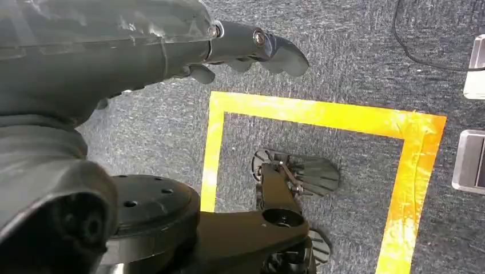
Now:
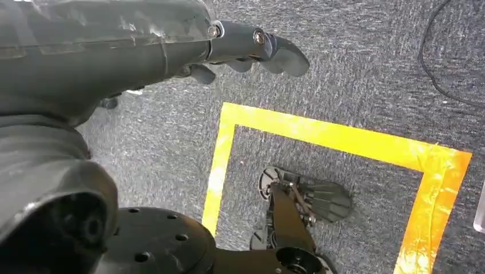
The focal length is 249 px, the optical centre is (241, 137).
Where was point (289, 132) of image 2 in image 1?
[276, 114]
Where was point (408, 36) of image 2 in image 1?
[380, 10]
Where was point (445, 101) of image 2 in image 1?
[419, 70]
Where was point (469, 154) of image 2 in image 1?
[444, 117]
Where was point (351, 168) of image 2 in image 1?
[337, 143]
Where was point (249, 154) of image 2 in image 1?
[240, 140]
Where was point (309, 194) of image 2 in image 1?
[299, 172]
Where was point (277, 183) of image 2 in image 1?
[268, 164]
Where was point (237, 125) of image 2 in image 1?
[226, 113]
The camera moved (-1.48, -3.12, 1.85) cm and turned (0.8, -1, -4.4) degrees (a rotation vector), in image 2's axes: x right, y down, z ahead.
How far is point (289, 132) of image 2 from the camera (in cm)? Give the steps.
In image 1: (276, 114)
Lens distortion: small
Corrected for the turn = (276, 114) rotated by (-0.8, 1, 4.4) degrees = (282, 120)
Parallax in y = 120 - 132 = -12 px
Pixels from centre = 120 - 137 = -17 px
Depth = (focal length * move down - pixels from centre * move ahead) / parallax = (249 * (-3.12) - (-17) * 1.85) / (-12) = (-776.88 - (-31.45)) / (-12) = -745.43 / (-12) = 62.1 cm
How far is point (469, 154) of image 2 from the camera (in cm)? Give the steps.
In image 1: (444, 117)
Lens distortion: small
Corrected for the turn = (444, 117) rotated by (-0.8, 1, 4.4) degrees = (452, 136)
Parallax in y = 136 - 154 = -18 px
Pixels from centre = 136 - 137 = -1 px
Depth = (focal length * move down - pixels from centre * move ahead) / parallax = (249 * (-3.12) - (-1) * 1.85) / (-18) = (-776.88 - (-1.85)) / (-18) = -775.03 / (-18) = 43.1 cm
